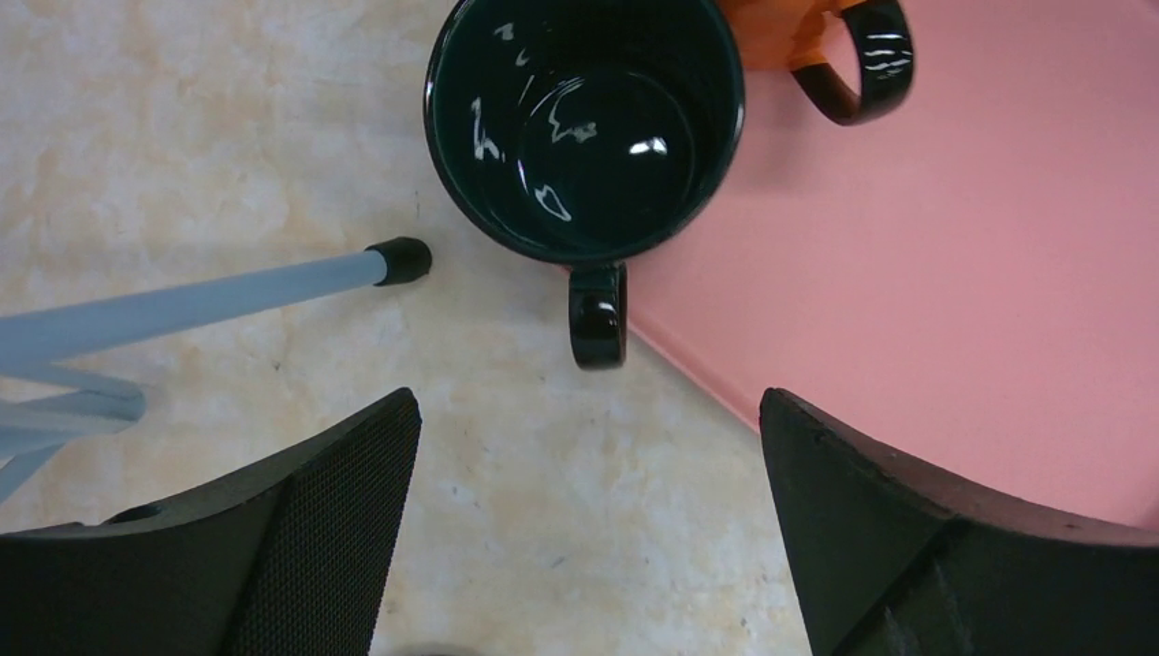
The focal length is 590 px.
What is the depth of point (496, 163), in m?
0.192
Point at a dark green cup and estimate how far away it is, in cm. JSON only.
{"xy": [585, 112], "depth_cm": 20.3}
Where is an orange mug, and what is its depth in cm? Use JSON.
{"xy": [778, 26], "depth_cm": 19.2}
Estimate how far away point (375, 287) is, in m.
0.264
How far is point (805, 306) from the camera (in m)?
0.241
